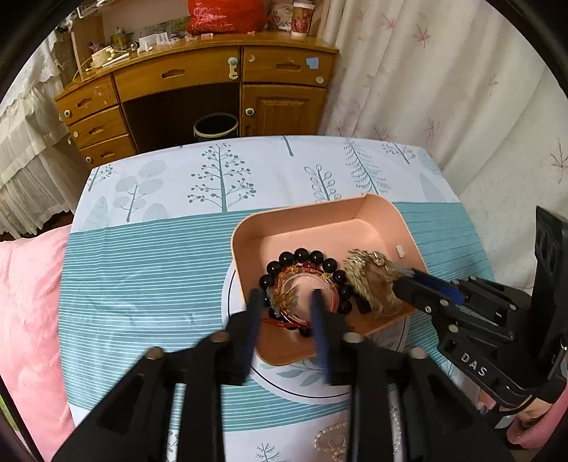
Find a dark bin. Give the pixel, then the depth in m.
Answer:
(215,126), 1.010 m

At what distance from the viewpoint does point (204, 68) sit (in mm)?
546

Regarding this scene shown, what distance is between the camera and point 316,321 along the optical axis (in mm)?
92

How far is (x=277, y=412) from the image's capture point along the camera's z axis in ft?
0.501

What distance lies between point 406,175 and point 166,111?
47.84 inches

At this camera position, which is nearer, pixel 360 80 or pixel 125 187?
pixel 125 187

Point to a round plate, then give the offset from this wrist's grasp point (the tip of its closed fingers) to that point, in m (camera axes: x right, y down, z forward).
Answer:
(305, 387), offset (0.021, 0.099, 0.036)

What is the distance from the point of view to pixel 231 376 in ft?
0.208

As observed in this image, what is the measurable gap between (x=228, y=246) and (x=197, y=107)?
1.121m

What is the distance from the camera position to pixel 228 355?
0.237 ft

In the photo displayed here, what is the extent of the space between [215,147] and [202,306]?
0.222 metres

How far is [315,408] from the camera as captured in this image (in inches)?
6.17

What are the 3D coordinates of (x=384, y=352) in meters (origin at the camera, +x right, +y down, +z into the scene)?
(0.040, 0.043, 0.070)

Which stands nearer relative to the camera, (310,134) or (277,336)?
(277,336)

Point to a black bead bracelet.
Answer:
(302, 256)

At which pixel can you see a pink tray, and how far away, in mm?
(376, 213), 234 mm

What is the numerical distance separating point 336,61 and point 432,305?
855mm

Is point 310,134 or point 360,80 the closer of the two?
point 360,80

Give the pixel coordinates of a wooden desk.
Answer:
[199, 89]

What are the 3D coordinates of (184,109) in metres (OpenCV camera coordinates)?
(-0.541, -0.726, 0.961)

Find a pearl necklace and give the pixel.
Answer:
(330, 441)

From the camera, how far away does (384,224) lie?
23.1 centimetres

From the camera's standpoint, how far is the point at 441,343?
0.099m
